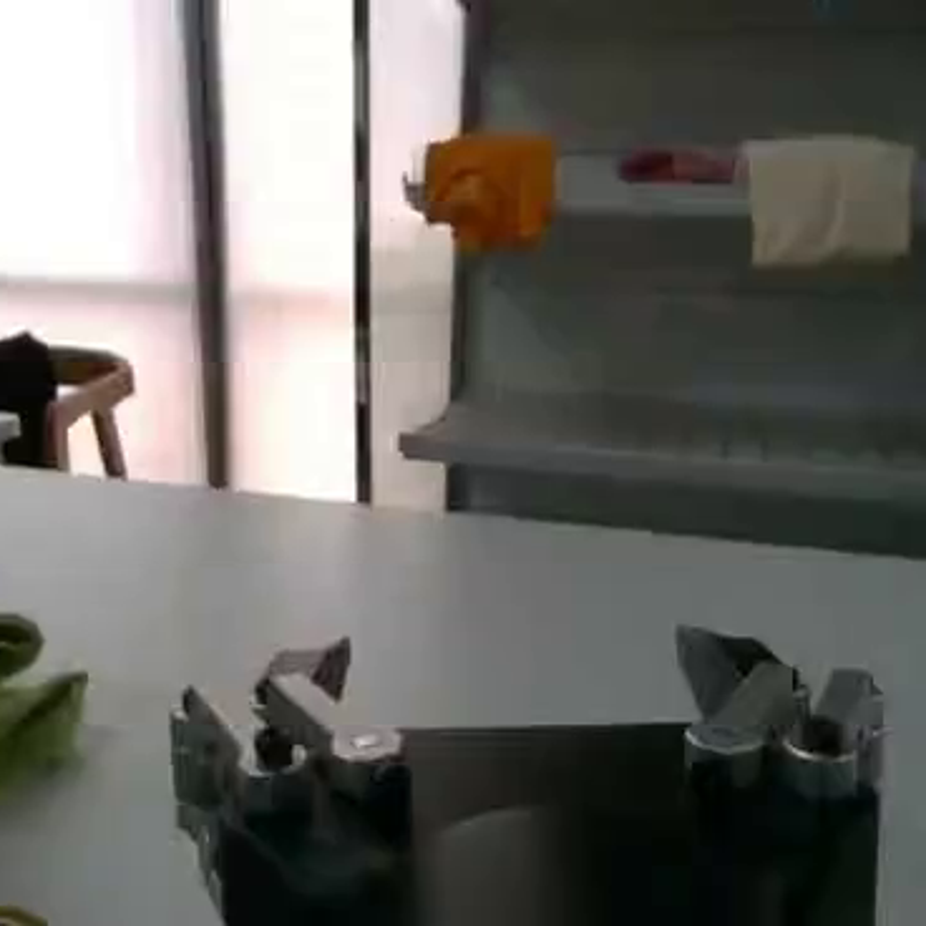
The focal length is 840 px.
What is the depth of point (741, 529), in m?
1.512
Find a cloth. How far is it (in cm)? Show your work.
Location: (829, 184)
Endpoints: (751, 205), (912, 195)
Span in pixels = √((912 − 751)² + (205 − 195)²) = 161 px
Real span ≈ 19.3 cm
Distance = focal length × real span / span in pixels = 840 × 19.3 / 161 = 100.7 cm
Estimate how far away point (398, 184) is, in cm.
121.2
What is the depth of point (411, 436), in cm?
125.4
